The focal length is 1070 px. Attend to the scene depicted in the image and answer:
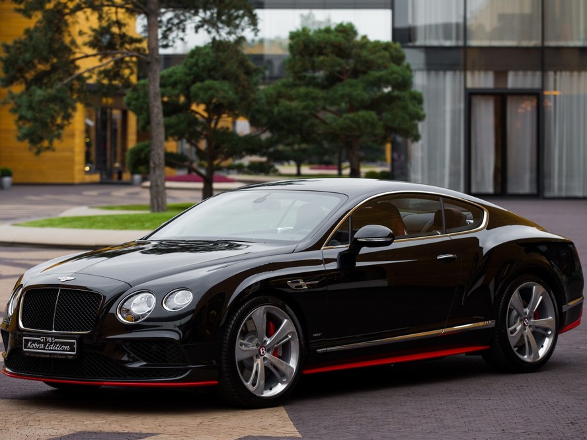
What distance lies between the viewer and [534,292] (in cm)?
798

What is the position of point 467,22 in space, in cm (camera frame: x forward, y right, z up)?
(3985, 644, 735)

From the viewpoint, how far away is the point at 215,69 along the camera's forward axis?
3332 cm

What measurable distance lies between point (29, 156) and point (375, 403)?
5597cm

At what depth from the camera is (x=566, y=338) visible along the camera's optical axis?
9596 millimetres

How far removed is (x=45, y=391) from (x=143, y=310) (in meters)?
1.41

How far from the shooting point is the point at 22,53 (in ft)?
91.5

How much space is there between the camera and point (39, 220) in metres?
24.0

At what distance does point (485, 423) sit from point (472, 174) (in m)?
34.3

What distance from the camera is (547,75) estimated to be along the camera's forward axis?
131 feet

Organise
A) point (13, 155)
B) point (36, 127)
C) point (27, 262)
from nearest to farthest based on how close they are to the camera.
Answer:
point (27, 262) < point (36, 127) < point (13, 155)

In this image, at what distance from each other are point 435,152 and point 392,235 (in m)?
33.0

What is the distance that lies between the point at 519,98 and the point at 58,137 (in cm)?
1960

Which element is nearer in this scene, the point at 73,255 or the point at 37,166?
the point at 73,255

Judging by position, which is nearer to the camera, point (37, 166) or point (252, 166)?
point (252, 166)

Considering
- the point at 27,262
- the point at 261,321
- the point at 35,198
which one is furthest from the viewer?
the point at 35,198

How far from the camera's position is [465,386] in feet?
23.9

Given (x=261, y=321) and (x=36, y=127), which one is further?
(x=36, y=127)

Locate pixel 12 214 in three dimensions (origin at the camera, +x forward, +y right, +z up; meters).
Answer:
(31.20, -8.21, 0.16)

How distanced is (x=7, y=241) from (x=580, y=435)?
643 inches

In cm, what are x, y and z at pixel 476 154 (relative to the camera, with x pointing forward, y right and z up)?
(3982, 681, 244)

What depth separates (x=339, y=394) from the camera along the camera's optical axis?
23.0 feet

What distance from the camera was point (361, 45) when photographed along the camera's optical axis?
118ft
